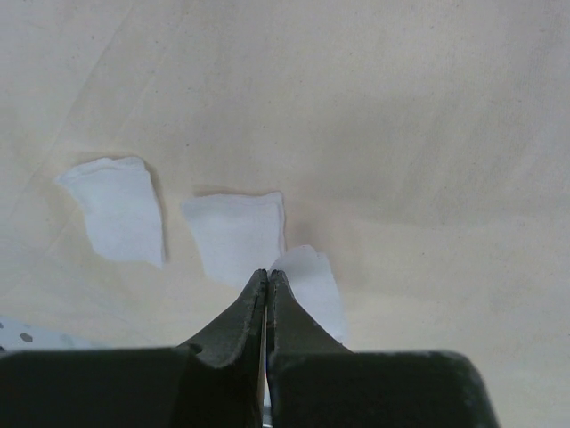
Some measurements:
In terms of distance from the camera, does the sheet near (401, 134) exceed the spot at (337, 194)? no
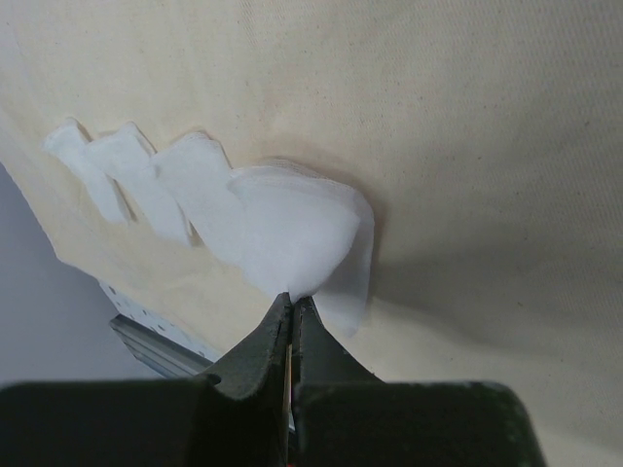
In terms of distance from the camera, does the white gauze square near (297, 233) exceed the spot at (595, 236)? yes
